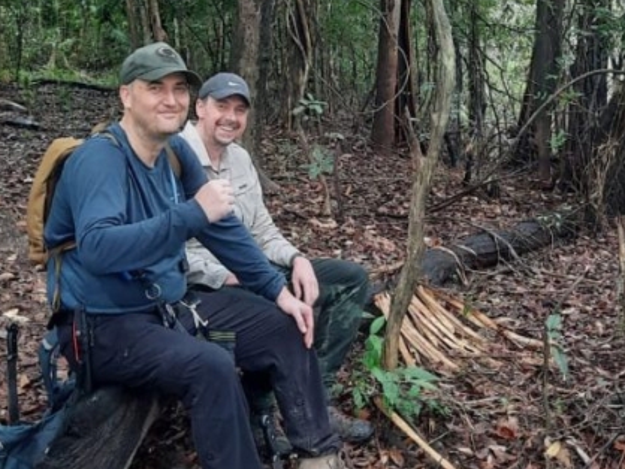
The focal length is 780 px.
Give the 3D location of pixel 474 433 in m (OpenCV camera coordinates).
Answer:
(0.81, 1.00, 3.86)

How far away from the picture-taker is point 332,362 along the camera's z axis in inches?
157

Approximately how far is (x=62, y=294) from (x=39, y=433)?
0.63 meters

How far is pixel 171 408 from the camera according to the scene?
3.77 m

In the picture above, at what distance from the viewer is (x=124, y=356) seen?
2969 millimetres

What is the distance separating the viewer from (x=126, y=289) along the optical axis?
3.04 metres

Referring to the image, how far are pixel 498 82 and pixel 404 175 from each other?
16.9ft

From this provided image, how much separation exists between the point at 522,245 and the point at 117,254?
505 centimetres

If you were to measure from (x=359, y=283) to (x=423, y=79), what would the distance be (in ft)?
26.9

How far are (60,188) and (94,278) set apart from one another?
1.17ft

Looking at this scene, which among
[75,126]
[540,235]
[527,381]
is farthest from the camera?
[75,126]

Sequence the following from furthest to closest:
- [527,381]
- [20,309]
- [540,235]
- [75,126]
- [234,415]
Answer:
[75,126]
[540,235]
[20,309]
[527,381]
[234,415]

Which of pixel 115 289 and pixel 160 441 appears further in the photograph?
pixel 160 441

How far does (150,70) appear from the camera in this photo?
3.02 meters

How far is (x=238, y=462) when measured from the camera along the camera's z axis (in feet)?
9.27

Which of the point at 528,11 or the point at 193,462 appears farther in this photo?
the point at 528,11

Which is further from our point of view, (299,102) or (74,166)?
(299,102)

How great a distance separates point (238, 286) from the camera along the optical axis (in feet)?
11.9

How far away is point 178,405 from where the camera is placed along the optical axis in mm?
3826

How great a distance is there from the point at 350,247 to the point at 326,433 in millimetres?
3543

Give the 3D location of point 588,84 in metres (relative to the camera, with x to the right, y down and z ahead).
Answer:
(3.21, -1.75, 8.90)

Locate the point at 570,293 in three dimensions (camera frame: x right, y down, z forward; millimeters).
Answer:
(2058, 472, 6111)

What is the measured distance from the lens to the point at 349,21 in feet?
45.6
